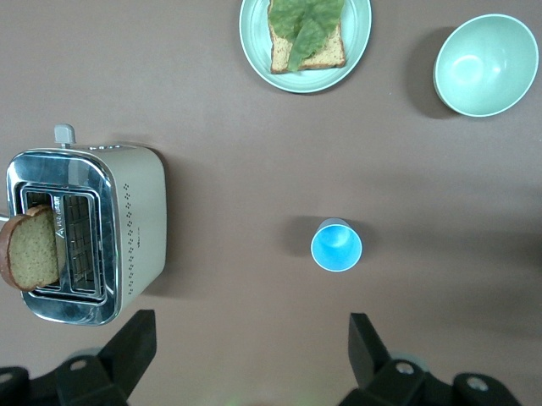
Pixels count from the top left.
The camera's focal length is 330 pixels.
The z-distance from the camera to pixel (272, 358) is 655 millimetres.
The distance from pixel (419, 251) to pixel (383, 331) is 171 millimetres.
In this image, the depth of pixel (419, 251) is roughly 577 millimetres.
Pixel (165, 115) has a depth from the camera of 568 millimetres.
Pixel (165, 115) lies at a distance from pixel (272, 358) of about 505 millimetres.
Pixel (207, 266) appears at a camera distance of 624 millimetres.
